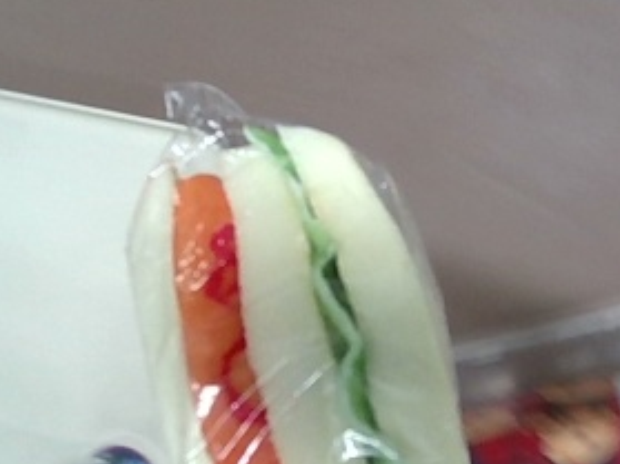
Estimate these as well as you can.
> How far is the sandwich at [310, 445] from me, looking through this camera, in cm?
12.6 cm
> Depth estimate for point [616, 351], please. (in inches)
18.9 in
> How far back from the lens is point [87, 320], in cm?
56.4 cm
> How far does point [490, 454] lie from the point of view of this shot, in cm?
40.0 cm
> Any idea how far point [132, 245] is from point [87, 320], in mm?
417 mm
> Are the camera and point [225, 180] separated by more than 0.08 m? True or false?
true
